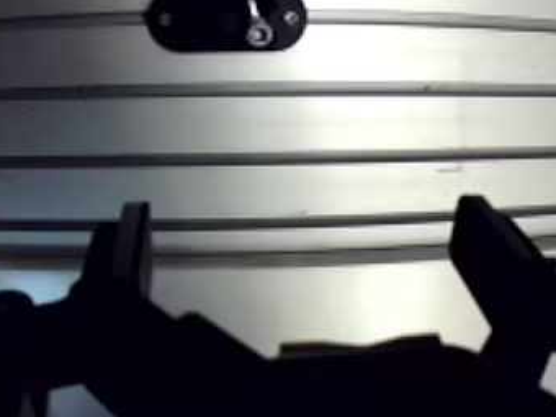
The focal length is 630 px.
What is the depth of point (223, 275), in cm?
45.9
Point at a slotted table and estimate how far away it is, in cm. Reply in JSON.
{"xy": [157, 174], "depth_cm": 44.5}
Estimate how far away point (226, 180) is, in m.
0.45
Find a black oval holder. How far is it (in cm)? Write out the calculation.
Pixel: (200, 17)
Endpoints: (144, 17), (306, 17)
Span in the image = 306 - 144 = 162 px
Actual span ≈ 10.6 cm
Distance = focal length × actual span / span in the image = 630 × 10.6 / 162 = 41.2 cm
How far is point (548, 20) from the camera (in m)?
0.41
